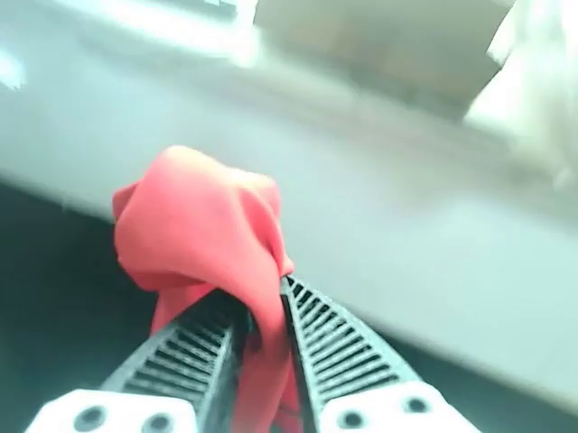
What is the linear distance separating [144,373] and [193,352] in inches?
0.45

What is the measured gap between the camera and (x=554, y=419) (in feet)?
1.47

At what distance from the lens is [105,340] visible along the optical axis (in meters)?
0.41

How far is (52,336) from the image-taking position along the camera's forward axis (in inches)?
15.78

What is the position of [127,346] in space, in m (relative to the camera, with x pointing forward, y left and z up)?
(0.404, 0.153, -0.134)

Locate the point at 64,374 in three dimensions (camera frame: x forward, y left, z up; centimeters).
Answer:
(37.4, 20.0, -15.0)

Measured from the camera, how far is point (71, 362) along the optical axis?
1.262 ft

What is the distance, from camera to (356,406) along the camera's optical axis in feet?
0.25

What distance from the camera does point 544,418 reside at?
17.52 inches

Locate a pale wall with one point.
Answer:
(406, 207)

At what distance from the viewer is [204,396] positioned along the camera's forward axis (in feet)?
0.27

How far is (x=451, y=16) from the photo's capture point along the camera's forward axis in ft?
1.31

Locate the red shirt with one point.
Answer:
(202, 221)
